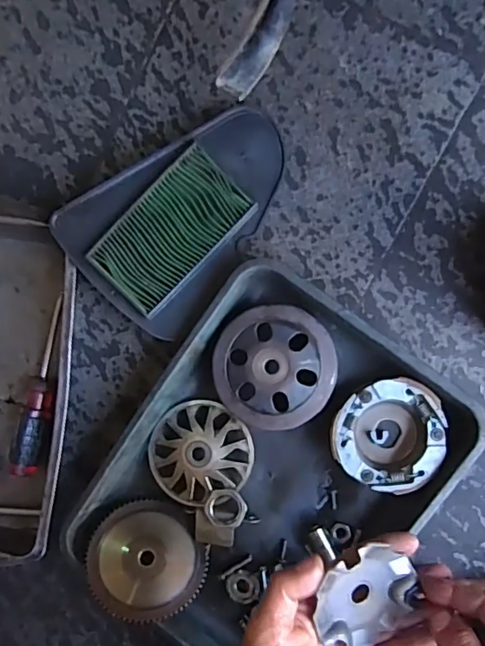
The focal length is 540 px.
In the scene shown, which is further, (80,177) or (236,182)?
(80,177)

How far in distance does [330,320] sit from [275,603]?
28.4 centimetres

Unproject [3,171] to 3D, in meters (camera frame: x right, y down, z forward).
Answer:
(-0.246, -0.144, 0.607)

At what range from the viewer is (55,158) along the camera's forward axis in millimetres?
599

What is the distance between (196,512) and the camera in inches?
20.15

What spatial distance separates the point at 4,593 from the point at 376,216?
0.559 metres

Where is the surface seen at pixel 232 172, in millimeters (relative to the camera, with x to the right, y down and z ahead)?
(-8, -129, 530)

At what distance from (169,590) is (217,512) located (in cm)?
9.0

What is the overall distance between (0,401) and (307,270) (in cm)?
35.1

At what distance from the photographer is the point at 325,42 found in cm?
55.8

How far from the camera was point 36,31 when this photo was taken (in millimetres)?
614

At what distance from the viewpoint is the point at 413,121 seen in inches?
21.08

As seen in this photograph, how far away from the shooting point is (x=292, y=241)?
0.545 m

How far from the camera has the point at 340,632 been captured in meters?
0.326

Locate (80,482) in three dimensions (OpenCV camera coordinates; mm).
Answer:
(-172, 176, 554)

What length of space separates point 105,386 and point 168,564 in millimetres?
194

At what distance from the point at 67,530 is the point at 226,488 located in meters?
0.160

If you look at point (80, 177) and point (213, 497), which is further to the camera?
point (80, 177)

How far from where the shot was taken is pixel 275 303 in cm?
52.3

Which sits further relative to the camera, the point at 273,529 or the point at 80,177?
the point at 80,177

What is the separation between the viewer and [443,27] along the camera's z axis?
53.9 cm
